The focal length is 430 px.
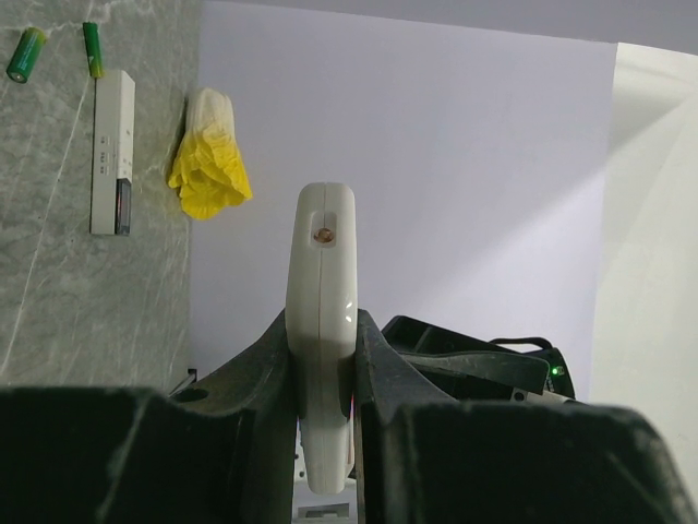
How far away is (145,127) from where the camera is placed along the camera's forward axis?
0.518 meters

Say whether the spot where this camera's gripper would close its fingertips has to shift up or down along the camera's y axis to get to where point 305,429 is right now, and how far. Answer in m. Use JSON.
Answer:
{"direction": "down", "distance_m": 0.033}

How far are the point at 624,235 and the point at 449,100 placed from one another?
1.732 ft

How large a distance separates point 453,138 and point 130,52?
62.0cm

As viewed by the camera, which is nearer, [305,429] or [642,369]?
[305,429]

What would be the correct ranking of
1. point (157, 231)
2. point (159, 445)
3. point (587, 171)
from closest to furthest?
1. point (159, 445)
2. point (157, 231)
3. point (587, 171)

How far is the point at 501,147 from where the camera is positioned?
89.7 centimetres

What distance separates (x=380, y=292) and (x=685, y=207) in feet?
2.604

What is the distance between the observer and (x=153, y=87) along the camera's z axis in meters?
0.536

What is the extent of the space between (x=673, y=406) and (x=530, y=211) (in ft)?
2.031

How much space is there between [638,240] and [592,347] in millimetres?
287

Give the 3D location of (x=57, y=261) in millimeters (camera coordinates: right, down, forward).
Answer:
(-228, -3, 331)

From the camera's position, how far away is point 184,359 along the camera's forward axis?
73.7 cm

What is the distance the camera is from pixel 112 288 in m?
0.436

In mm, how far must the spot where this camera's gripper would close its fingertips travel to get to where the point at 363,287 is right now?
700

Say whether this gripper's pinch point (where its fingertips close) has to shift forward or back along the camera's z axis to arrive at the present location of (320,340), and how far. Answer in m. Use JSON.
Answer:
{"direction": "back", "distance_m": 0.047}

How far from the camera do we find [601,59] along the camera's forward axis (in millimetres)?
929

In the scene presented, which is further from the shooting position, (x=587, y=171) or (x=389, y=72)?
(x=587, y=171)

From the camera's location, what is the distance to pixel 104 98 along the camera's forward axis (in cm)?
38.4

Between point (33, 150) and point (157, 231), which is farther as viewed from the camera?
point (157, 231)

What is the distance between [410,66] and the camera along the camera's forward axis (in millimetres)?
869

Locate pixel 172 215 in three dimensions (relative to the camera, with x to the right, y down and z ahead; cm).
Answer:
(-26.5, -7.4, 64.5)

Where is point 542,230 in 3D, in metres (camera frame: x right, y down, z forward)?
(0.420, -0.073, 0.915)

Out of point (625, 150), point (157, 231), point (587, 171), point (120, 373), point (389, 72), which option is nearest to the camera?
point (120, 373)

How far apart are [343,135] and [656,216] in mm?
776

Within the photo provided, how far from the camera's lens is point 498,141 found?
897 millimetres

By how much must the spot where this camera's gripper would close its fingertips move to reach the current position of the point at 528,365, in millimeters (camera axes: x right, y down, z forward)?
(116, 43, 109)
